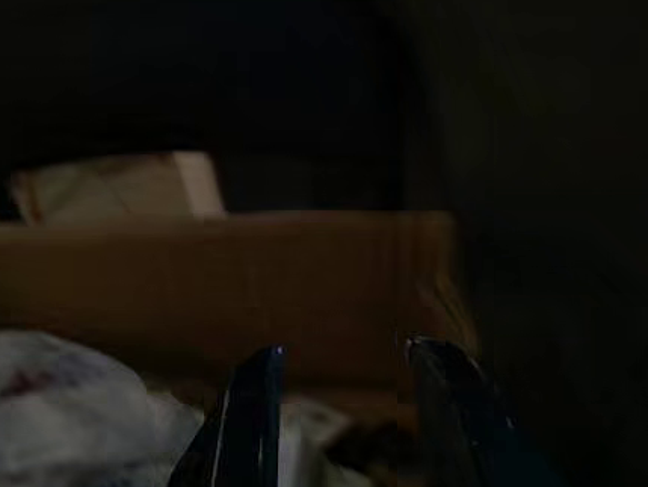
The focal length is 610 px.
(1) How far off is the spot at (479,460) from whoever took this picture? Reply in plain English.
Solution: Roughly 7.3 centimetres from the viewpoint.
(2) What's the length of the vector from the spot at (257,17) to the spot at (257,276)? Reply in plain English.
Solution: Looks like 19.9 centimetres.
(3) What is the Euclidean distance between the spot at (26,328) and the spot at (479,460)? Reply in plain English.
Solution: 47.4 centimetres or so.
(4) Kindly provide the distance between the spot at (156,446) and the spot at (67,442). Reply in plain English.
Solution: My estimate is 5.4 centimetres.
